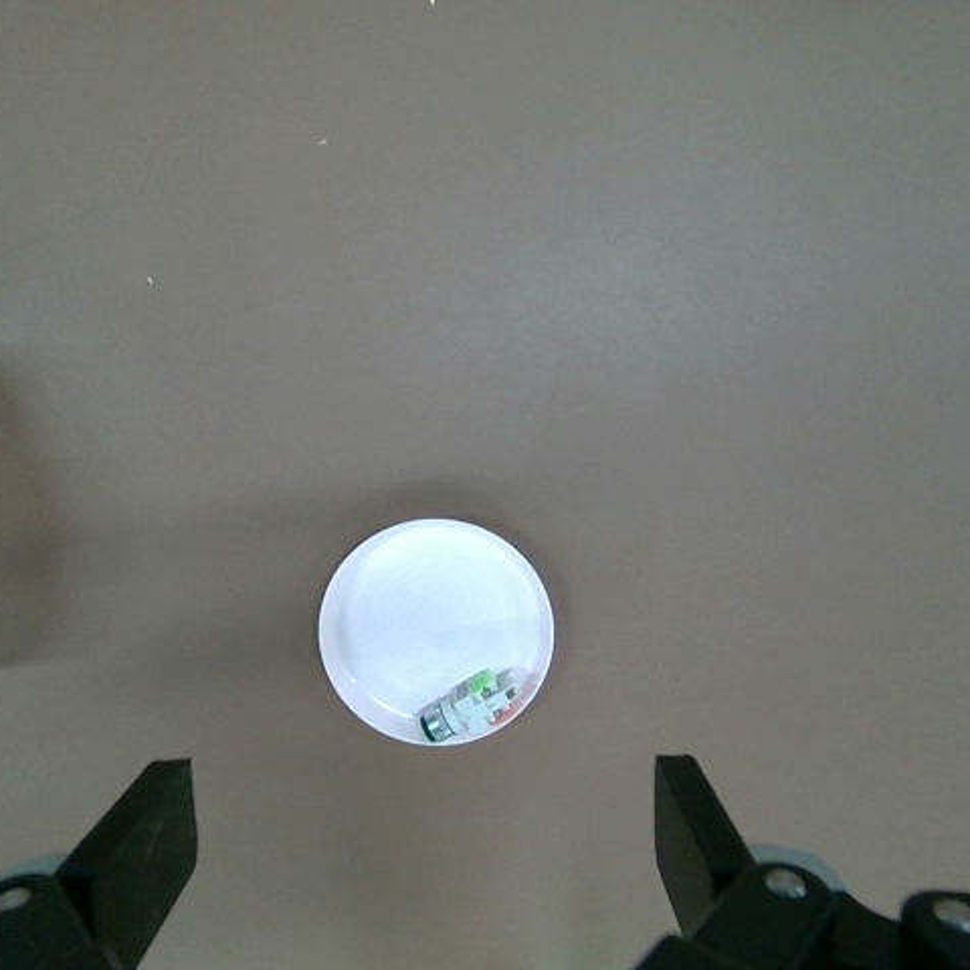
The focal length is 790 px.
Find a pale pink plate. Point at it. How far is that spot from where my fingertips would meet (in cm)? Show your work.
Where the fingertips would meet: at (423, 773), depth ≈ 16.4 cm
Pale pink plate: at (419, 617), depth ≈ 62.3 cm
Forward = object depth - fingertip depth = 62.3 - 16.4 = 45.9 cm
Right of the fingertips ≈ -3.4 cm
Down from the fingertips ≈ 4.3 cm
Total distance = sqrt(forward^2 + right^2 + down^2) = sqrt(45.9^2 + (-3.4)^2 + 4.3^2) = 46.2 cm
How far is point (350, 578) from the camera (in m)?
0.614
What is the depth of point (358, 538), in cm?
61.9
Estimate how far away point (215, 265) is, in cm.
58.9
